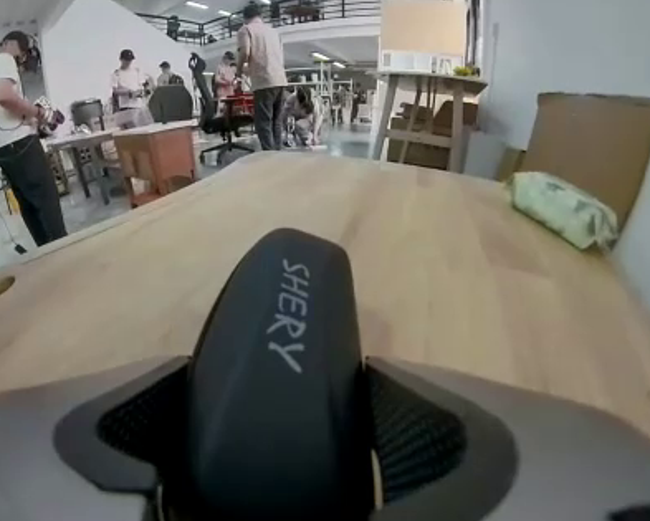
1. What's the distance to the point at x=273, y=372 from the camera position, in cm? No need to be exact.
9 centimetres
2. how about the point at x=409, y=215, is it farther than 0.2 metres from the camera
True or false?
True
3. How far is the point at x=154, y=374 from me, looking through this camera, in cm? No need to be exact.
7 centimetres
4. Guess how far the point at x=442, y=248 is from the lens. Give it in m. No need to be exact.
0.26 metres
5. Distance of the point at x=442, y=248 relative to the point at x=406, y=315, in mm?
113 millimetres
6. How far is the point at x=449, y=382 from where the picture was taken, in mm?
80 millimetres
